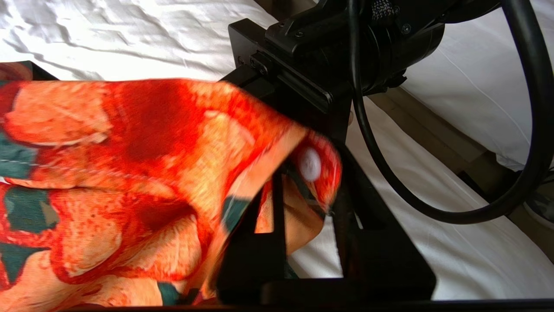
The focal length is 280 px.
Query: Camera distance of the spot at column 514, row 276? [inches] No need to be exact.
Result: 13 in
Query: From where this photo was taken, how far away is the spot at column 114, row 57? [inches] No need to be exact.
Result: 16 in
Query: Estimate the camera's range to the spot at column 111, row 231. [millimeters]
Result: 112 mm
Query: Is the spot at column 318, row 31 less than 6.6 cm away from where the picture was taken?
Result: no
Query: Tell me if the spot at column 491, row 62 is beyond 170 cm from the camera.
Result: no
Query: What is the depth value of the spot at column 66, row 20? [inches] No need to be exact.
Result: 18 in
